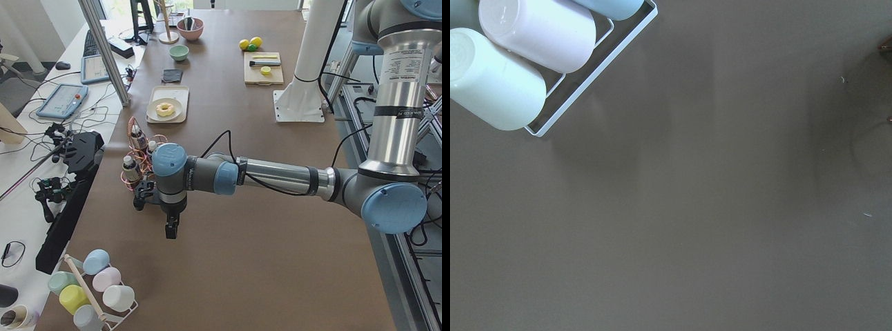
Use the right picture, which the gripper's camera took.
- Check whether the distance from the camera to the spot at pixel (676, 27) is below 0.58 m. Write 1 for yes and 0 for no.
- 1
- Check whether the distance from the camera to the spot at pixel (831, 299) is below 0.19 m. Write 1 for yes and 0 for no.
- 0
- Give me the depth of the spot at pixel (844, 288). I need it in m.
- 0.372 m.
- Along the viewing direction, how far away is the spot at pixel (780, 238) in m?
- 0.384 m.
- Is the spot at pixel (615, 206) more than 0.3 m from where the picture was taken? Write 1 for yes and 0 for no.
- 1
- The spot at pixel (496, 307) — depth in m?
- 0.411 m.
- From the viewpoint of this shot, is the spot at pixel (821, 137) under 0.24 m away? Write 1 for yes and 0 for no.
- 0
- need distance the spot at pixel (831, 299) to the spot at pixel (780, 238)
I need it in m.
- 0.090 m.
